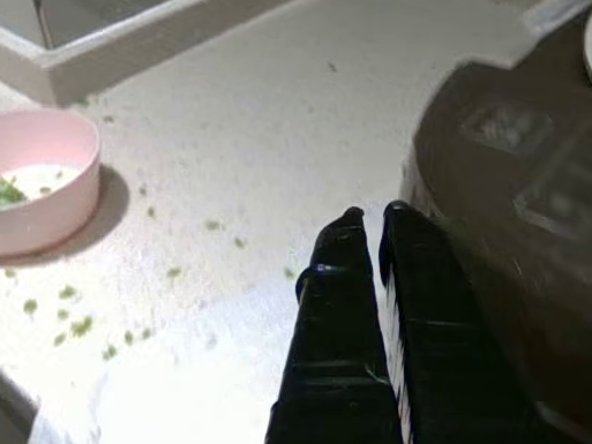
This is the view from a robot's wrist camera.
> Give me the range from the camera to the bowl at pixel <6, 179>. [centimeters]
Estimated at 53.8 cm.
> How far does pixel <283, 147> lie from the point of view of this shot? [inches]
Maybe 22.0 in.
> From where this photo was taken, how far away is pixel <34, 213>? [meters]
About 0.450 m from the camera.
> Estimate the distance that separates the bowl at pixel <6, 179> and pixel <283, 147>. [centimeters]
It comes to 20.0 cm.
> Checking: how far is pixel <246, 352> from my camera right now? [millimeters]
Looks like 397 mm.
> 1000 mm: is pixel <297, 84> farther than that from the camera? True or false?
false
